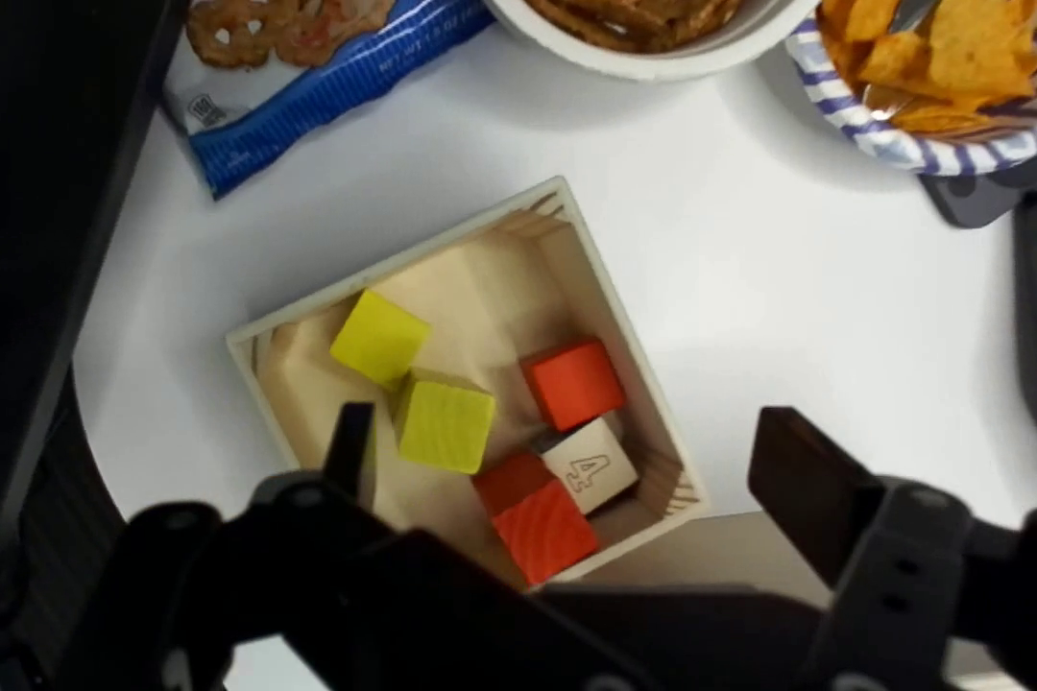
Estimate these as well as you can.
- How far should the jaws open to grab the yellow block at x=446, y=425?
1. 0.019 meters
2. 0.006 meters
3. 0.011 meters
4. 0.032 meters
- 4
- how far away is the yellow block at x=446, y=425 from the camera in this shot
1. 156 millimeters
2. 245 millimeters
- 2
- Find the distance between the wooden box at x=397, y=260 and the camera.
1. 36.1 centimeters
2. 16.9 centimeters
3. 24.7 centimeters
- 3
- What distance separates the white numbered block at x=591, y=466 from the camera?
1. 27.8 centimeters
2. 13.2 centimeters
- 1
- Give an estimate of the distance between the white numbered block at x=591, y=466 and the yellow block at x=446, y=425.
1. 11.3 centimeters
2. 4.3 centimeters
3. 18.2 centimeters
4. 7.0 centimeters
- 4
